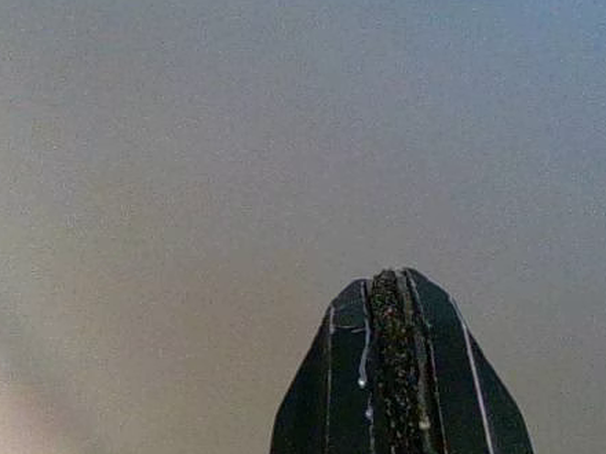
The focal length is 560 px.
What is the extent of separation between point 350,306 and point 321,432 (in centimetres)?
2.5

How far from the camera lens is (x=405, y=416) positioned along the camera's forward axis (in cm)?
7.1

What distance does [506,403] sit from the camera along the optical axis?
0.231ft

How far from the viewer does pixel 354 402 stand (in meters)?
0.073

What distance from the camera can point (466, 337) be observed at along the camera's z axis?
0.080 meters

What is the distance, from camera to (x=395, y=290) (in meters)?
0.091

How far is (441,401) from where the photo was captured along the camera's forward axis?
0.232 feet

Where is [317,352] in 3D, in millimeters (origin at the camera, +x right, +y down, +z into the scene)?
(2, 19, 84)

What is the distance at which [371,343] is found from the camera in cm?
8.1

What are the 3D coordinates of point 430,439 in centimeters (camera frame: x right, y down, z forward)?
(1.5, 2.6, 6.7)

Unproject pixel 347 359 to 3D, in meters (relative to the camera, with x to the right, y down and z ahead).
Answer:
(0.006, 0.019, 0.079)

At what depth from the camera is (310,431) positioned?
0.236 feet

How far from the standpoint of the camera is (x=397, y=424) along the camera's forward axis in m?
0.070
